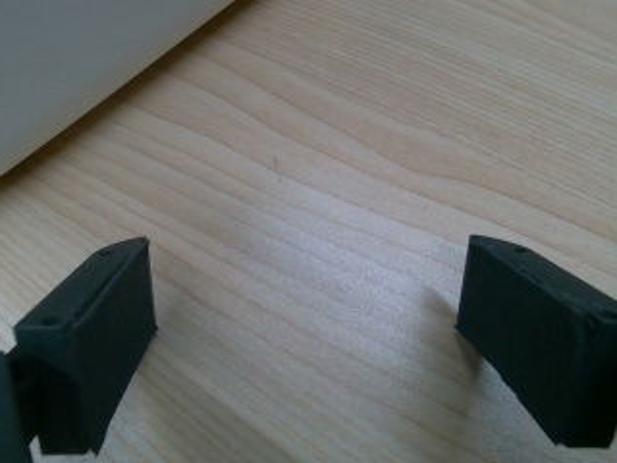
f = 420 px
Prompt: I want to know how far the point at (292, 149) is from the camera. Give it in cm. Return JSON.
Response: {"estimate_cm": 13.2}

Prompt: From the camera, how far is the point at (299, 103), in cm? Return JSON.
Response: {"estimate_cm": 14.2}

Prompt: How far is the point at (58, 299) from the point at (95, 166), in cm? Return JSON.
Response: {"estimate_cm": 7.3}

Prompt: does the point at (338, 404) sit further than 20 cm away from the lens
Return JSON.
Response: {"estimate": false}

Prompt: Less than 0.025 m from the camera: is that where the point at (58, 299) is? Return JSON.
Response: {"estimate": false}

